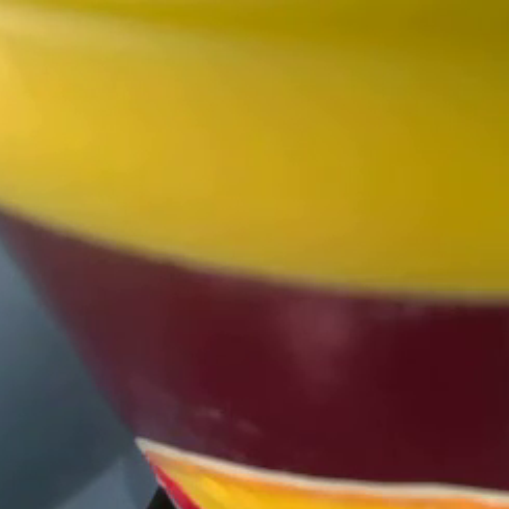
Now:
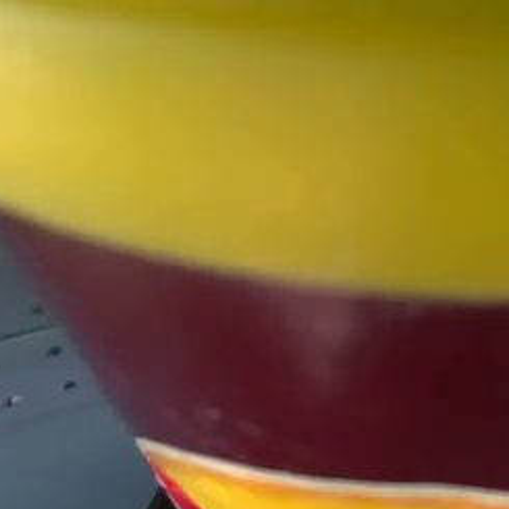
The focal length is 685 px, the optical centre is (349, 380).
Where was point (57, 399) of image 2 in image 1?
out of view
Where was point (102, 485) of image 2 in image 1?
out of view
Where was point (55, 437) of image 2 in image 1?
out of view
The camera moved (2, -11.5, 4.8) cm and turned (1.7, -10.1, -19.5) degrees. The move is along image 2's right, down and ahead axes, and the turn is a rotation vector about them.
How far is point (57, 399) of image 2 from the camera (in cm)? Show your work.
Same point in image 1: out of view, so can't triangulate
Depth by eye ≈ 29.3 cm
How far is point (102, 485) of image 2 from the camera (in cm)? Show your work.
Same point in image 1: out of view, so can't triangulate
Depth by eye ≈ 28.4 cm
